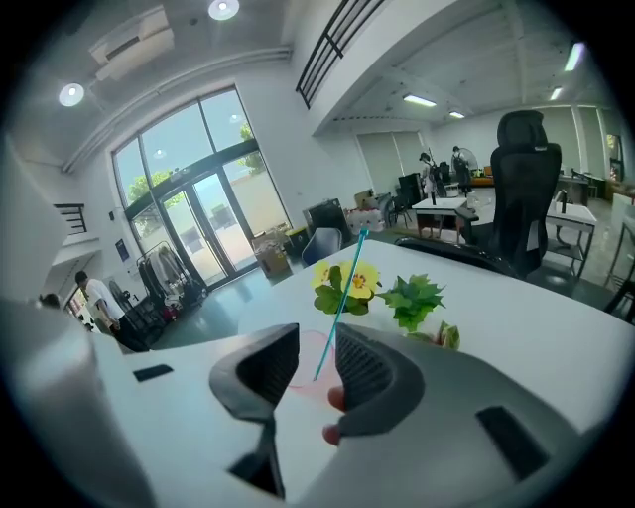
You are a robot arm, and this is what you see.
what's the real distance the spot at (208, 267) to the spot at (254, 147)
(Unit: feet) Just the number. 9.3
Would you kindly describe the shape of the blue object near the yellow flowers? It is long, thin and straight, like a stick or straw.
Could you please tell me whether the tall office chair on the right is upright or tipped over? The tall office chair is standing upright.
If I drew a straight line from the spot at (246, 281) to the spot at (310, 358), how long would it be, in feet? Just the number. 10.0
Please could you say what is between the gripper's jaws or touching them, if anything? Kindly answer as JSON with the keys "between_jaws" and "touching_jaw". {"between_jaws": "a translucent pinkish object with a blue stick or straw", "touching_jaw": "what look like a person's fingertips, by the right jaw"}
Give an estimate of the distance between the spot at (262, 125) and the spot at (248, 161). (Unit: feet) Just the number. 2.7
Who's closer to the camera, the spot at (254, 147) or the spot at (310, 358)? spot at (310, 358)
